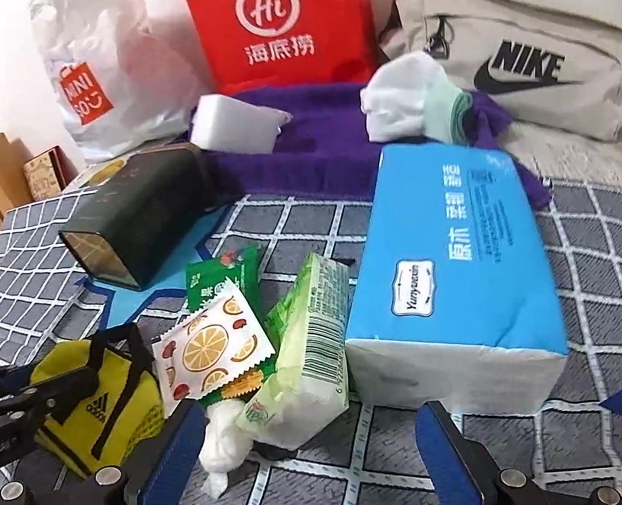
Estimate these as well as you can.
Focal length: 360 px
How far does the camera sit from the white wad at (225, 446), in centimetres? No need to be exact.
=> 13
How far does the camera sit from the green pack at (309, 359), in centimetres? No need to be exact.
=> 12
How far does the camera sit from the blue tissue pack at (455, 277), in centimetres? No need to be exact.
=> 13
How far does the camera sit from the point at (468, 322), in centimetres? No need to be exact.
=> 12
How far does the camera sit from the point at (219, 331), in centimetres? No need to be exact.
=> 18
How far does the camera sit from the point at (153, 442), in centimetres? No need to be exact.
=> 8
